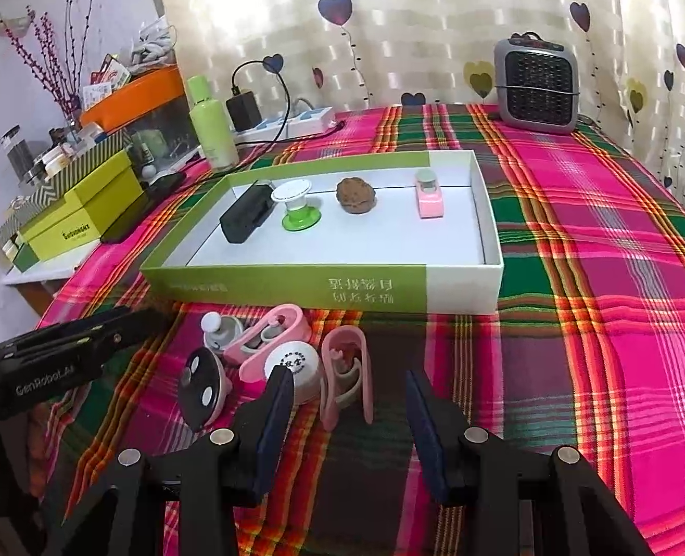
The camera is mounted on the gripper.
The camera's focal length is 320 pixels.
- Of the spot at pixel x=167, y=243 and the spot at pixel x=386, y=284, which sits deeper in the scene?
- The spot at pixel x=167, y=243.
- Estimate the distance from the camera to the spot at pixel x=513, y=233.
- 20.2 centimetres.
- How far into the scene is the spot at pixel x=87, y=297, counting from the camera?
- 27.6 centimetres.
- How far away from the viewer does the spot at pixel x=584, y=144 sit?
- 31.1 centimetres.
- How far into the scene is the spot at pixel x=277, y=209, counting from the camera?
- 29.2 centimetres.
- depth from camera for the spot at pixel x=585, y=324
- 13.7 centimetres.
